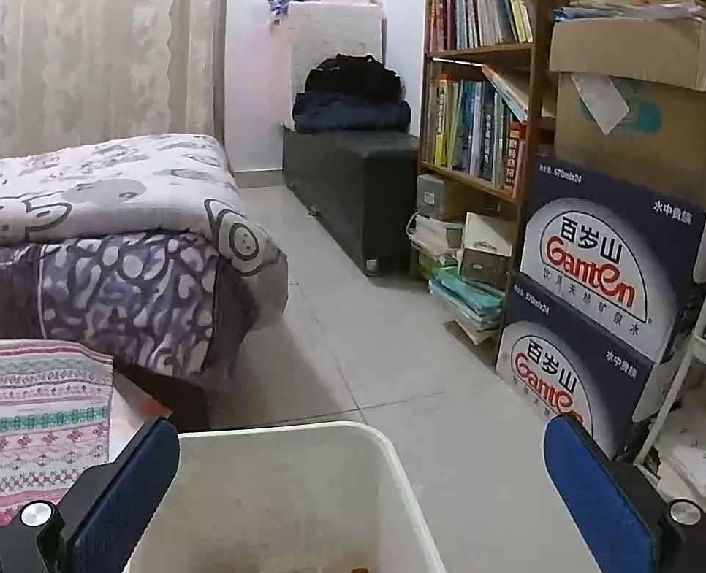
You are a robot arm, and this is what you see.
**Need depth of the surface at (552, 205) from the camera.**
0.724 m

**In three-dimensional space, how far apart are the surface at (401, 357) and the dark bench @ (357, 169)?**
0.571 m

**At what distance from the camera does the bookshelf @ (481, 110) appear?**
0.993 m

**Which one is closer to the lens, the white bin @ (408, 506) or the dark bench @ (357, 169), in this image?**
the white bin

